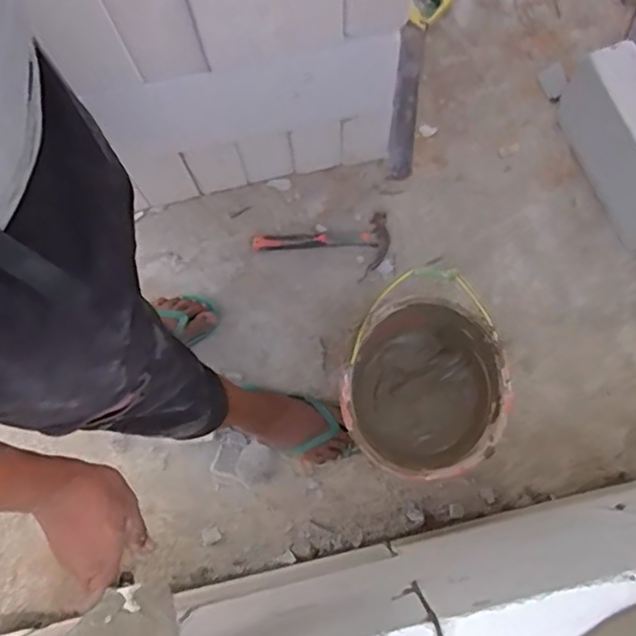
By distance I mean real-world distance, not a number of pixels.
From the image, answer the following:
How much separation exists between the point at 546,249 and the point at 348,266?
408 millimetres

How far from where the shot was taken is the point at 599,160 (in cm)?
115.1

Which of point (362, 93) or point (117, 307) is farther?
point (362, 93)

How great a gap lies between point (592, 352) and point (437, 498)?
414 mm

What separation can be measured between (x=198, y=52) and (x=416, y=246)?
53.4cm

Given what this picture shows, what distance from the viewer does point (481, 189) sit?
1.265 m

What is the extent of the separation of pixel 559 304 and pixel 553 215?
181mm

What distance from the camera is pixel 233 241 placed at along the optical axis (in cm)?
124.3

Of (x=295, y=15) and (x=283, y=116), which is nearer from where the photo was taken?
(x=295, y=15)

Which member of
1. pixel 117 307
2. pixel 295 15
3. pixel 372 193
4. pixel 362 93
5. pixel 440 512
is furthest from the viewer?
pixel 372 193

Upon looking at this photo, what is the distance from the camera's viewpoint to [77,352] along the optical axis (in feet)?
1.829

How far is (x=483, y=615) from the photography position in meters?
0.521

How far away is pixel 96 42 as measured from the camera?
794 millimetres

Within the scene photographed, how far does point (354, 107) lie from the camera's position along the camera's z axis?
104.4 centimetres

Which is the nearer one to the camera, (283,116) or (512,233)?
(283,116)

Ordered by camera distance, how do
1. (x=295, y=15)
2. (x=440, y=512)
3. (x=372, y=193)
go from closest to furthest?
(x=295, y=15) < (x=440, y=512) < (x=372, y=193)

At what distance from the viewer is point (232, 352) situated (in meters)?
1.184

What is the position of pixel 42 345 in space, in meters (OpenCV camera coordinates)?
(-0.230, 0.023, 0.528)

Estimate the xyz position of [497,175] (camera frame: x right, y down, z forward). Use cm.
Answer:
(37.8, -30.0, 126.8)

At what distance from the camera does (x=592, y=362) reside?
1.169 m

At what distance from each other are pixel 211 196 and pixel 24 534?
714 millimetres

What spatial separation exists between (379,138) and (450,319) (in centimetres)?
38.2

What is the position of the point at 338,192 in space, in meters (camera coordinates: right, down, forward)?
(0.041, -0.257, 1.243)
